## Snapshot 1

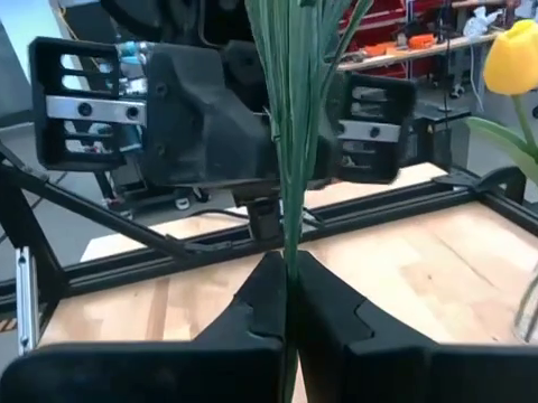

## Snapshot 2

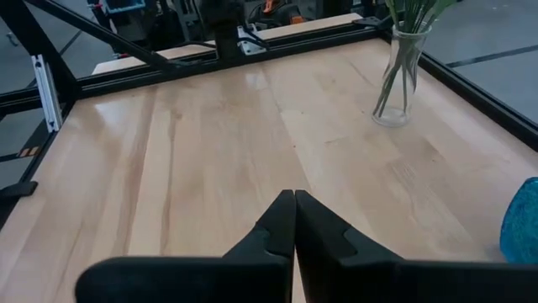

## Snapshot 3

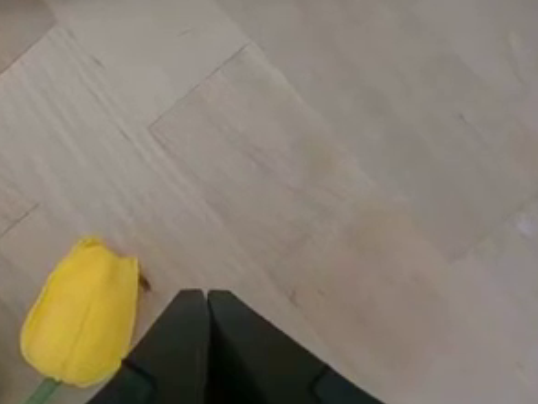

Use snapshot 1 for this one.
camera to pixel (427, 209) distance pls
626mm
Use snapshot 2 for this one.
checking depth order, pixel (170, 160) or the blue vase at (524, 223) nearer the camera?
the blue vase at (524, 223)
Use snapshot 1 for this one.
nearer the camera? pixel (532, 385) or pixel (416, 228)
pixel (532, 385)
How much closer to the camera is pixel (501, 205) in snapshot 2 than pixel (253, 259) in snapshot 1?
277mm
